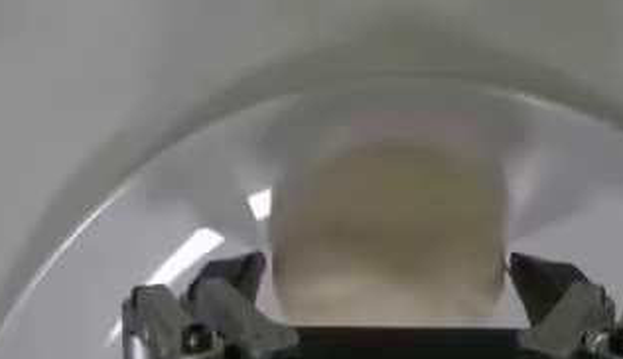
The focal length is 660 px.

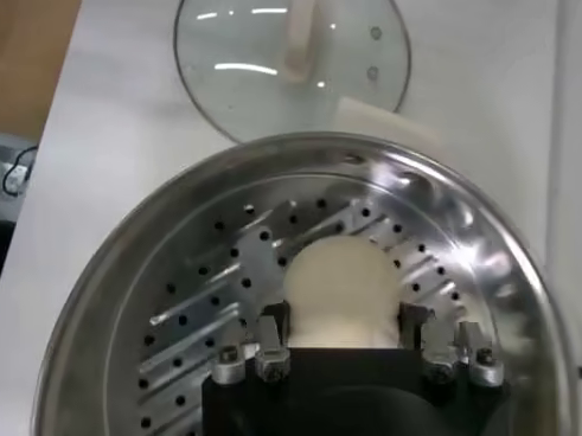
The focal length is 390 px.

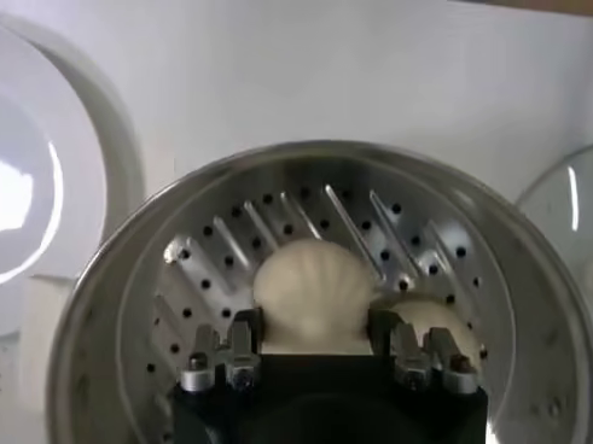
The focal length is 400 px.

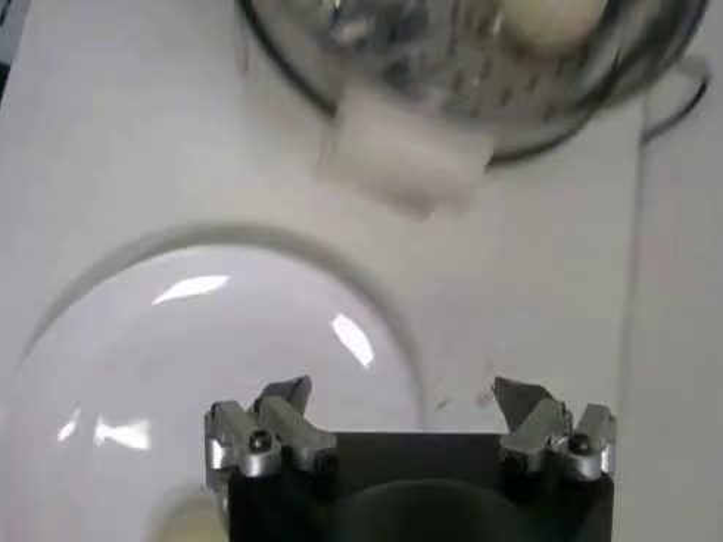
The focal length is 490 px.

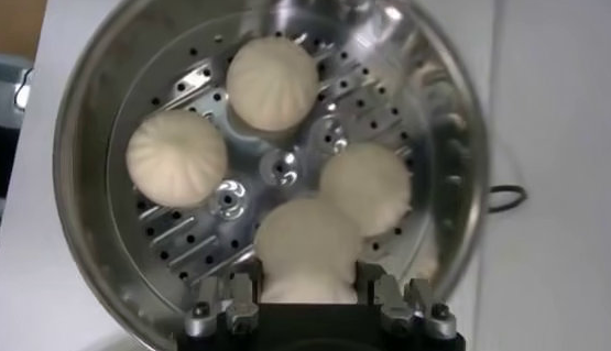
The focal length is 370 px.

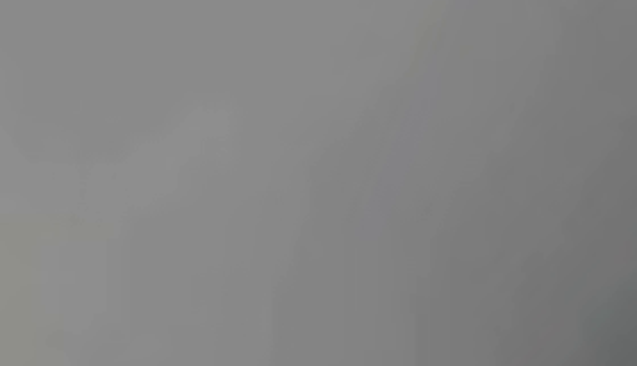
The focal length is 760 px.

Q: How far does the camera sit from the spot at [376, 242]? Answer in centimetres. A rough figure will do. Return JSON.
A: {"value_cm": 49}
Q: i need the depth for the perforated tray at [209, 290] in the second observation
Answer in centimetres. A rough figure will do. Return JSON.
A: {"value_cm": 28}
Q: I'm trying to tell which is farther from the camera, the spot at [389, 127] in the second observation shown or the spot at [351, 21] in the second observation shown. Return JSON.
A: {"value": "spot at [351, 21] in the second observation shown"}
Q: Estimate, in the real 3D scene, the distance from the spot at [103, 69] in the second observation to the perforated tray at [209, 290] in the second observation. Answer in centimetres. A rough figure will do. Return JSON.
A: {"value_cm": 32}
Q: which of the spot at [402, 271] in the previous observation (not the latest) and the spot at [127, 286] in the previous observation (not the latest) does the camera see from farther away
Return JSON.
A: {"value": "spot at [402, 271] in the previous observation (not the latest)"}
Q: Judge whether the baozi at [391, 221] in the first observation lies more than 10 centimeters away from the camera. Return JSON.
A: {"value": true}
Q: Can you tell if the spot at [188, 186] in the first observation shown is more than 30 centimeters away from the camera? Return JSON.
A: {"value": false}
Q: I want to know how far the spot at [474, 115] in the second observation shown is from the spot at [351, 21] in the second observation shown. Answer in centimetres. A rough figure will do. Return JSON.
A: {"value_cm": 20}
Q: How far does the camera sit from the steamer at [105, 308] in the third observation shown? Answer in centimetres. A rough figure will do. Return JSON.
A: {"value_cm": 24}
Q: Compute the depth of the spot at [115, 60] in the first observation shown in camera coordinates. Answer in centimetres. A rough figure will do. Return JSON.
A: {"value_cm": 26}
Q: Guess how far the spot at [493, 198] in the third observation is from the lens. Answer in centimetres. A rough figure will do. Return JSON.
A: {"value_cm": 19}
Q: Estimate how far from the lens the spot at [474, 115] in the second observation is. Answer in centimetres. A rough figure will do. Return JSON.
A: {"value_cm": 49}
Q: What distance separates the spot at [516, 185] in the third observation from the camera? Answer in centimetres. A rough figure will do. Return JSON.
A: {"value_cm": 42}
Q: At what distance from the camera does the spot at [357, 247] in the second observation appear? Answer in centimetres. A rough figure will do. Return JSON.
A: {"value_cm": 23}
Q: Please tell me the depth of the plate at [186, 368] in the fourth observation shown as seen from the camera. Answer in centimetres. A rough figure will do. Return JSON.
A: {"value_cm": 40}
